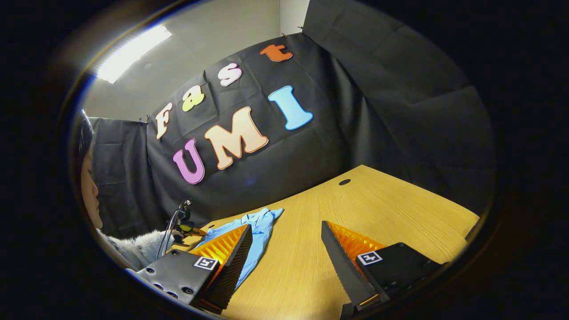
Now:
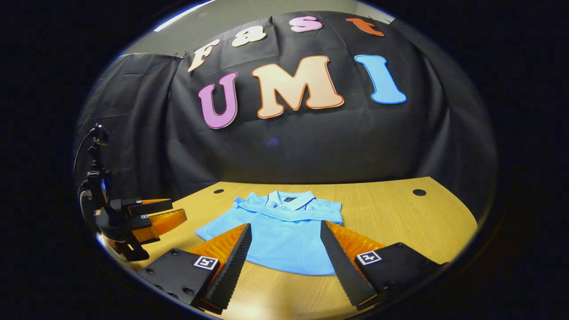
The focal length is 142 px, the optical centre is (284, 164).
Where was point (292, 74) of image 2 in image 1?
[230, 131]
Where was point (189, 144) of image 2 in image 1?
[179, 198]
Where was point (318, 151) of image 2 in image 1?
[264, 179]
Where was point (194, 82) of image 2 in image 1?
[165, 148]
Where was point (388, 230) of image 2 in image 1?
[307, 215]
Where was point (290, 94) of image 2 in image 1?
[233, 147]
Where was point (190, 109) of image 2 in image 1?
[170, 172]
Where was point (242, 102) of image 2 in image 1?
[205, 160]
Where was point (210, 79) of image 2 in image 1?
[177, 145]
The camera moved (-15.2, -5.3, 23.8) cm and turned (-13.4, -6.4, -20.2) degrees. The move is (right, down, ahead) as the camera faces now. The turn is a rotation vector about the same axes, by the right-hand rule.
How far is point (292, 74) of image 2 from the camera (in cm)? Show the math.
Same point in image 1: (230, 131)
Lens distortion: too large to triangulate
Depth by eye ≈ 49.9 cm
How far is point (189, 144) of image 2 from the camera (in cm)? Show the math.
Same point in image 1: (179, 198)
Lens distortion: too large to triangulate
Depth by eye ≈ 70.8 cm
